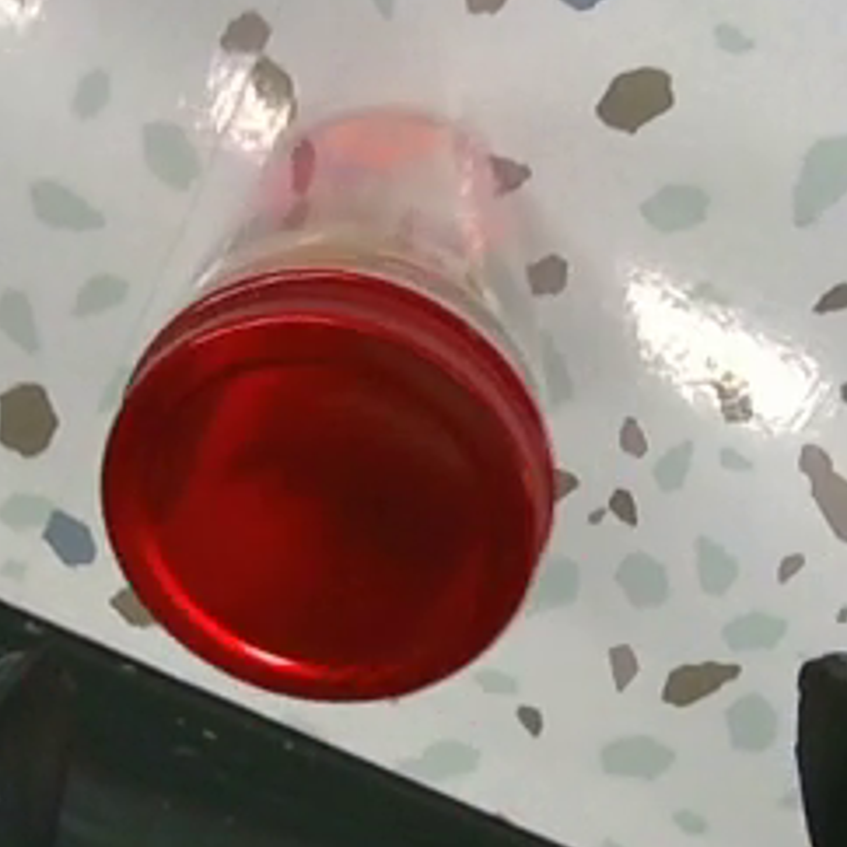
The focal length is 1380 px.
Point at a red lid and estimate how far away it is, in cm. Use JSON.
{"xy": [330, 460], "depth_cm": 18.6}
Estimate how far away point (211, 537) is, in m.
0.194
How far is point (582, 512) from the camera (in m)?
0.331
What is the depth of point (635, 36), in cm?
28.1
